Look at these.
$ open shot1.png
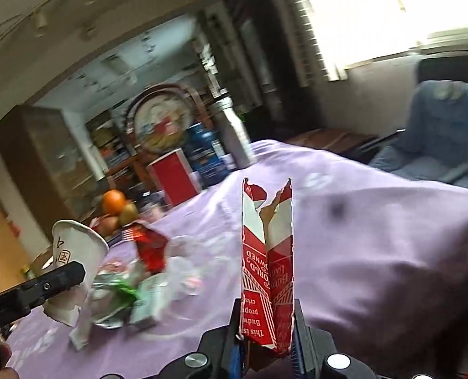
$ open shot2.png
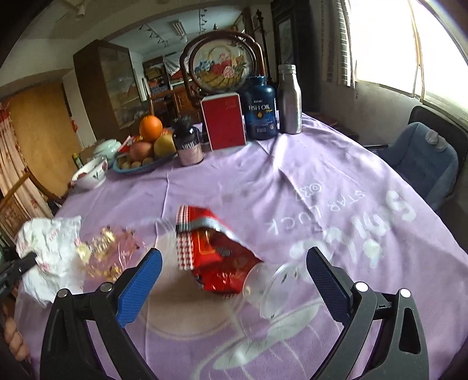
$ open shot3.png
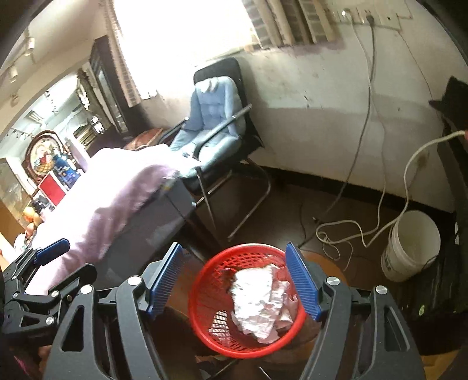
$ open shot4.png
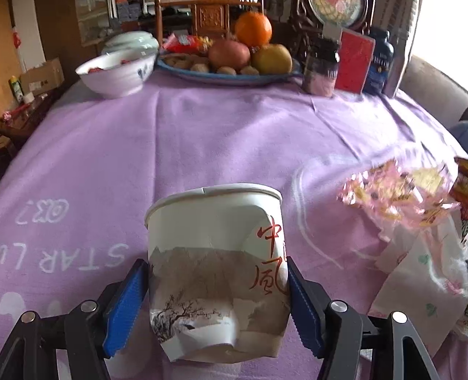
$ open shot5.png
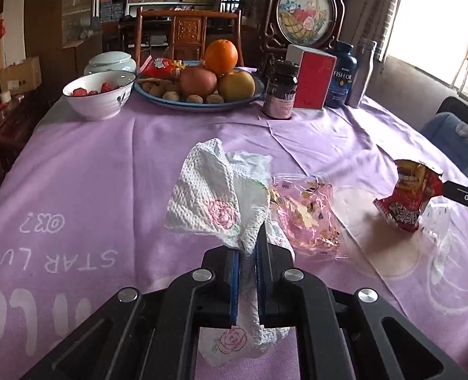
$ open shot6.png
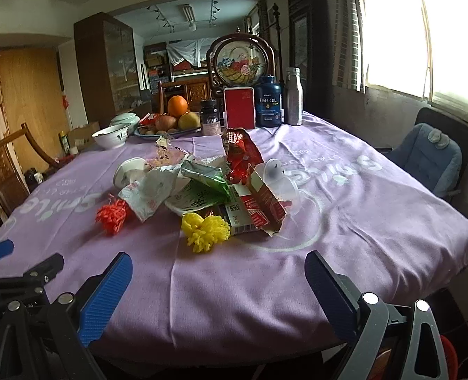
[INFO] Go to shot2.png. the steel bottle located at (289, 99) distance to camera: 0.4 m
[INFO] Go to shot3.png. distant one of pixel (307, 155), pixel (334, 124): Pixel (307, 155)
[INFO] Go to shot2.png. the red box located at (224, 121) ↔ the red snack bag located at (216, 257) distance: 0.4 m
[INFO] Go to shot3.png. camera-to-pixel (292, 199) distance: 1.1 m
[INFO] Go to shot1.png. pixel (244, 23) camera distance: 2.0 m
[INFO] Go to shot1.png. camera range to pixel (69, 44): 2.1 m
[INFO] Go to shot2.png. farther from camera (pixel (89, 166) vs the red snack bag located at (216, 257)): Pixel (89, 166)
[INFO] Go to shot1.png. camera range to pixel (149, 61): 4.4 m
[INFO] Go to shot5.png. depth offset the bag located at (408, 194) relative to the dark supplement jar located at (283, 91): -0.2 m
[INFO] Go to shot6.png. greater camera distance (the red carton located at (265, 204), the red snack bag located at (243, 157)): The red snack bag
